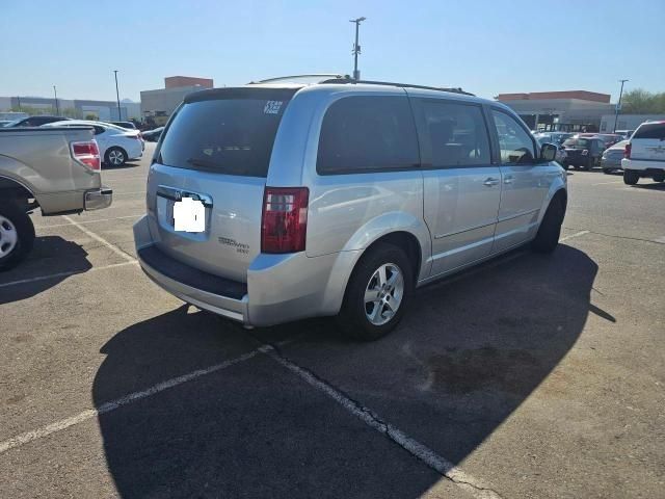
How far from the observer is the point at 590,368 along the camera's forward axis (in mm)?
3504

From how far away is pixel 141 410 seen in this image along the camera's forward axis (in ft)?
9.61

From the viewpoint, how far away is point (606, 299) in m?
4.89

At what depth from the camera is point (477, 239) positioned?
476 cm

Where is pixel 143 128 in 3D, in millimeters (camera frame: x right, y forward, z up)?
(-20401, 53125, 13095)

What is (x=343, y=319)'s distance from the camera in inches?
143

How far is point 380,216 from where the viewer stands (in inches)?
140

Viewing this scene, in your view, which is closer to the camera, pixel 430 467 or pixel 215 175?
pixel 430 467

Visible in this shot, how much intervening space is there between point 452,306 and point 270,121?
2511 mm

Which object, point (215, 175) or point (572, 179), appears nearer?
point (215, 175)

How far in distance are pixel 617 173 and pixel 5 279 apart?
22.4 metres

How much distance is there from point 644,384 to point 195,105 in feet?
12.4

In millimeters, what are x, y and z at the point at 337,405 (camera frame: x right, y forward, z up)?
(28, 2992, -953)

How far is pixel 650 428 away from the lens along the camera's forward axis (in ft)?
9.21

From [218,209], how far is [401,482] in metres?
1.97

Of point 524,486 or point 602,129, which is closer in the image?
point 524,486

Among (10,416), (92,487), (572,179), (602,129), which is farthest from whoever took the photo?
(602,129)

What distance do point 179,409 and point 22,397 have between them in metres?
1.02

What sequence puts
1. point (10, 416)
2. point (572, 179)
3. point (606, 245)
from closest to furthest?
1. point (10, 416)
2. point (606, 245)
3. point (572, 179)

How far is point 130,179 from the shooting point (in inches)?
554

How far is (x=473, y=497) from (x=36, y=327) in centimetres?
359

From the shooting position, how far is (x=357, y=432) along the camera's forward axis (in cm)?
274

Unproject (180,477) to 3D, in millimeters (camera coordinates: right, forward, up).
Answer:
(-741, 2391, -1110)
